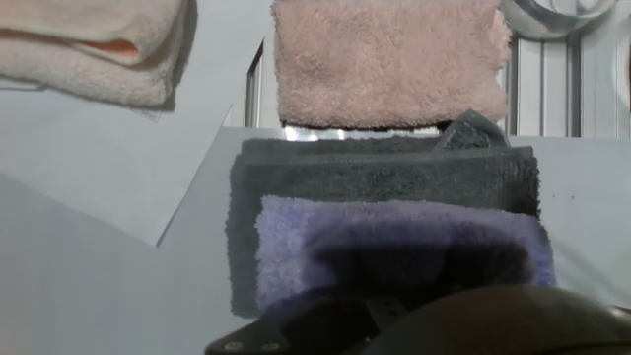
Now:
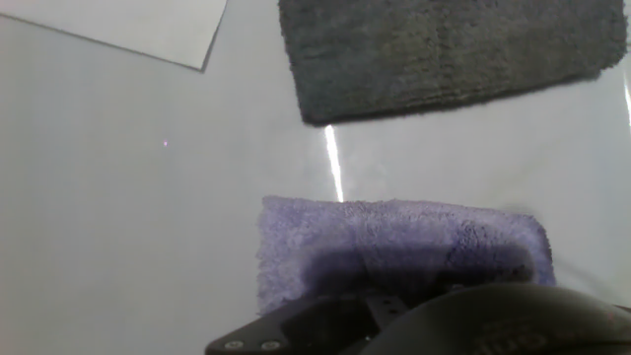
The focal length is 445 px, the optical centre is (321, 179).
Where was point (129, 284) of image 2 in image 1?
out of view
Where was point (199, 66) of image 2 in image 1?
[153, 245]
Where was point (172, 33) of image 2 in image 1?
[134, 208]
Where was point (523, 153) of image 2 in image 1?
out of view
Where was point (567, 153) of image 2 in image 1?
out of view
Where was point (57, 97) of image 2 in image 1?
[20, 250]
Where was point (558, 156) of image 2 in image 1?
out of view
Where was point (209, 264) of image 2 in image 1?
out of view
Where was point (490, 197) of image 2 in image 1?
out of view
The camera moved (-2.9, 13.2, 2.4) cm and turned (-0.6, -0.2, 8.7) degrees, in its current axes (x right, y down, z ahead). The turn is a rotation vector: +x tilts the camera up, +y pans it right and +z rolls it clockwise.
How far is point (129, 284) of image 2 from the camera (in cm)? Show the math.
In image 1: out of view, so can't triangulate
Depth by eye ~ 28.5 cm
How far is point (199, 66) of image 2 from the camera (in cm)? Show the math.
In image 1: (153, 245)
Lens distortion: small
Without the rotation = (153, 245) rotated by (0.6, 0.2, -8.7) degrees = (167, 265)
Disparity in y = 265 - 66 = 199 px
Pixels from centre = 265 - 179 = 86 px
Depth = (focal length * move down - pixels from centre * move ahead) / disparity = (445 * 13.2 - 86 * 2.4) / 199 = (5874 - 206.4) / 199 = 5667.6 / 199 = 28.5 cm
